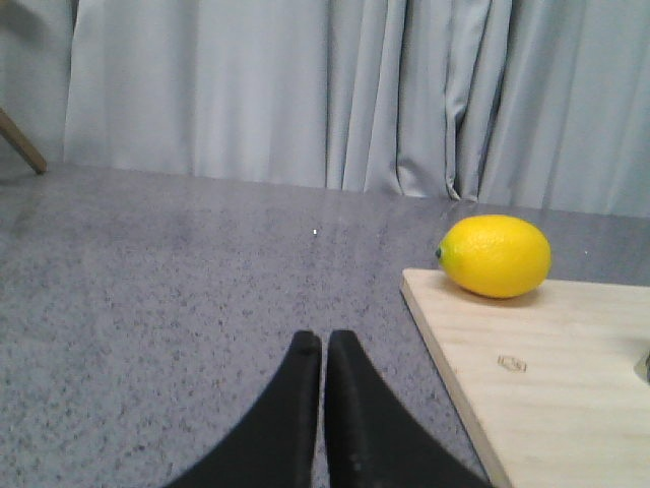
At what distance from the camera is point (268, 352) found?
325mm

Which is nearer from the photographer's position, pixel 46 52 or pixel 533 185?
pixel 46 52

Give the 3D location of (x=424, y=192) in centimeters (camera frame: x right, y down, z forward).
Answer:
(15.0, -4.7, 76.3)

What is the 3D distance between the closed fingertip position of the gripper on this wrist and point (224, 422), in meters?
0.17

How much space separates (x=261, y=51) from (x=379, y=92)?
6.75 inches

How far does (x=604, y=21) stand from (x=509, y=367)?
0.64 metres

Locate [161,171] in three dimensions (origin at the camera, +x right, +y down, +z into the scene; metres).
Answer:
(-0.239, -0.076, 0.735)

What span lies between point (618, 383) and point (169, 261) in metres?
0.35

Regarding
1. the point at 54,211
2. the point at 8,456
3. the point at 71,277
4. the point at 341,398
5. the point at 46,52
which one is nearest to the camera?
the point at 341,398

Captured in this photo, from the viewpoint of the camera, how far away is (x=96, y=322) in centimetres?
33.8

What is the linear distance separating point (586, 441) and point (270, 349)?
0.18 meters

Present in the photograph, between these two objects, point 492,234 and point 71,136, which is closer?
point 492,234

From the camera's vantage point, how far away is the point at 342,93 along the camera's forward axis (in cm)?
71.9

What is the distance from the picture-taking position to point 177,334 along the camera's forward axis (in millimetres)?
334

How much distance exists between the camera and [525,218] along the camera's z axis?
0.71 metres

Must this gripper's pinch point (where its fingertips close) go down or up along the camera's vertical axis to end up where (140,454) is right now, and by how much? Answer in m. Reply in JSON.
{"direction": "down", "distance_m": 0.075}

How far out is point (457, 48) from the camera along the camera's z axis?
2.216ft

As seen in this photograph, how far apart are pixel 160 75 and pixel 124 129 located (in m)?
0.09

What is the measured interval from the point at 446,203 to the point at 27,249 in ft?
1.74

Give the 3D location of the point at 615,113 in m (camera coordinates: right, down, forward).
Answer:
(0.430, -0.162, 0.748)

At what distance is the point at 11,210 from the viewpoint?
0.52 meters

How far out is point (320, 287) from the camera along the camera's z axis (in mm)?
426

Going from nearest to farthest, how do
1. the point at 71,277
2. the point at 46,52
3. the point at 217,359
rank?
the point at 217,359, the point at 71,277, the point at 46,52

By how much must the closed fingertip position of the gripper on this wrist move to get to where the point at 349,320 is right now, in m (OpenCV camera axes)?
(0.019, 0.040, 0.259)

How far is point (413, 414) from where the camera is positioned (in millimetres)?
281

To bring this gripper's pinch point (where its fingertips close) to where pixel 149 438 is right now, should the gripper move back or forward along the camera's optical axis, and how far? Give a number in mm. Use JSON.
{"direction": "forward", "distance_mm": 129}
